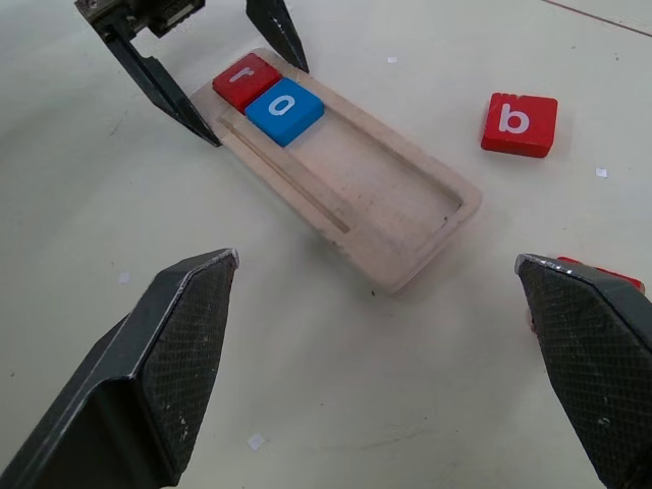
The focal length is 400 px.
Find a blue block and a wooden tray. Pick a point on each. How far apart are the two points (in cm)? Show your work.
Blue block: pixel (286, 109), depth ≈ 19.9 cm
Wooden tray: pixel (379, 198), depth ≈ 17.3 cm
Difference in the image plane ≈ 6.3 cm
Depth difference = 19.9 - 17.3 = 2.6 cm
Straight-line distance = √(difference in the image plane² + depth difference²) = √(6.3² + 2.6²) = 6.8 cm
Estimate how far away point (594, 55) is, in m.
0.203
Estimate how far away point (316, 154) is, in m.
0.191
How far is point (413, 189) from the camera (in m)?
0.172
